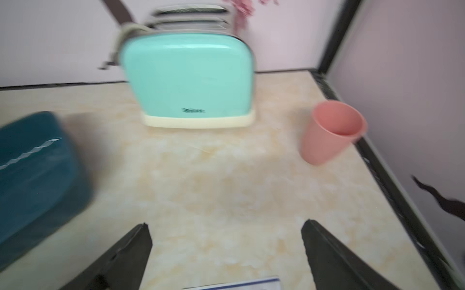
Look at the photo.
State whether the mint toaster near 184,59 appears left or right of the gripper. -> Left.
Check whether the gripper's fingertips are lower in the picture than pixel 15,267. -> No.
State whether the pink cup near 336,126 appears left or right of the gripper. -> Right.
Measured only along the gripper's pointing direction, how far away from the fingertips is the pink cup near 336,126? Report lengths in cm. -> About 22.1 cm.
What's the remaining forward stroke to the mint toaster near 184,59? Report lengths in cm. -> About 24.8 cm.
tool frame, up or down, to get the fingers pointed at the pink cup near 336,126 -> Down.
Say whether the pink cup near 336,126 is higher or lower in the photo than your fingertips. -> Higher.
